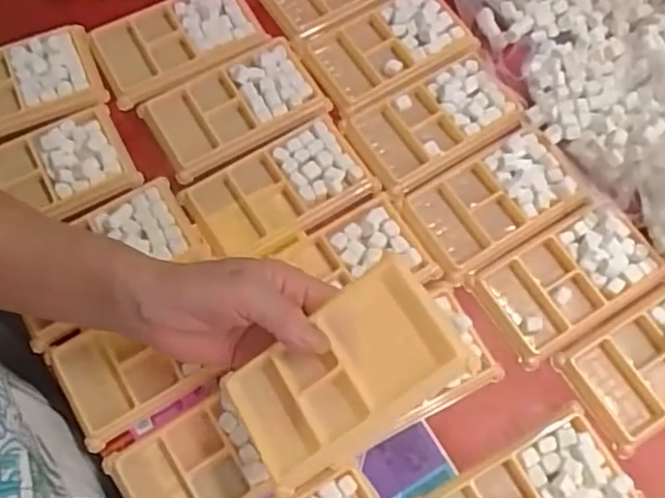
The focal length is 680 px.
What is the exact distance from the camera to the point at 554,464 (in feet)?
1.485

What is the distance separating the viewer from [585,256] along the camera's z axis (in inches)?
19.86

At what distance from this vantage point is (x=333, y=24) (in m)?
0.588

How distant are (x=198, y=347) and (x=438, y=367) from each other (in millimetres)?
141

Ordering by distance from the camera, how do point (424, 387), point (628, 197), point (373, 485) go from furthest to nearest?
1. point (628, 197)
2. point (373, 485)
3. point (424, 387)

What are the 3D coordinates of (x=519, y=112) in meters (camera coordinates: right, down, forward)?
(0.154, -0.112, 0.556)

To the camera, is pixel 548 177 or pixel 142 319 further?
pixel 548 177

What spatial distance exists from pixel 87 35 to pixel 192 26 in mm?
88

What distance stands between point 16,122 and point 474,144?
14.41 inches

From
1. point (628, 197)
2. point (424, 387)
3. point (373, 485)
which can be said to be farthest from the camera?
point (628, 197)

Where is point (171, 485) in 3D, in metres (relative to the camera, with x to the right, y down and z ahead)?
(-0.109, 0.161, 0.458)

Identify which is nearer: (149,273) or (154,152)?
(149,273)

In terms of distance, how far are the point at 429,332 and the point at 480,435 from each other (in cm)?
14.0

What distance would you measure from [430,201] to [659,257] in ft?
0.583

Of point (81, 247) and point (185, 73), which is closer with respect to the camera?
point (81, 247)

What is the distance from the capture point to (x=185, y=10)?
57.8 cm

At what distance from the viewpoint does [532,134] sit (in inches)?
21.26

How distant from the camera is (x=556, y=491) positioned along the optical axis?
44.2 centimetres

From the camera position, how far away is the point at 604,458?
456mm

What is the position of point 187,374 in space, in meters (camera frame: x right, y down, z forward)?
(-0.101, 0.088, 0.472)

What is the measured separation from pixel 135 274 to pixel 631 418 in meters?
0.349

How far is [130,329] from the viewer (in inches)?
15.56

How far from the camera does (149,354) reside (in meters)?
0.473
